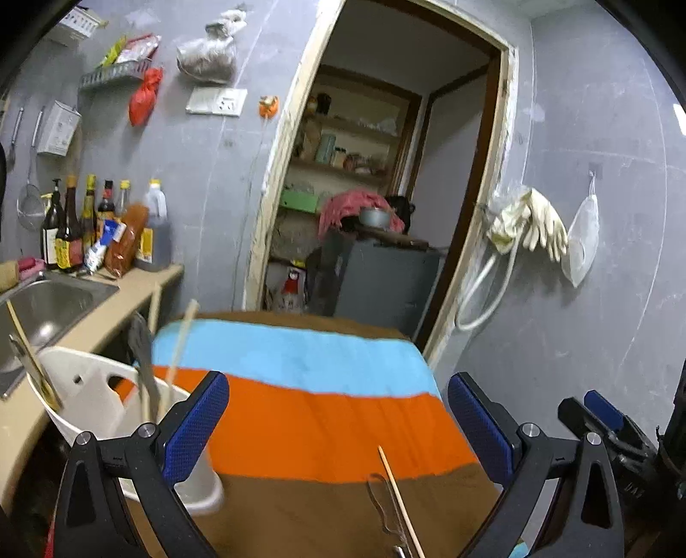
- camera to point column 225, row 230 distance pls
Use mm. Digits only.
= 694
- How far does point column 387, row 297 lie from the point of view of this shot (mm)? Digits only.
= 1284
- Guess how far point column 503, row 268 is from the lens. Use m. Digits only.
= 0.794
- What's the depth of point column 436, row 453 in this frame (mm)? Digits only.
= 311
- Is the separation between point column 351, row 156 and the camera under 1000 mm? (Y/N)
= N
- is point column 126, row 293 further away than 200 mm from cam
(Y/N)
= Y
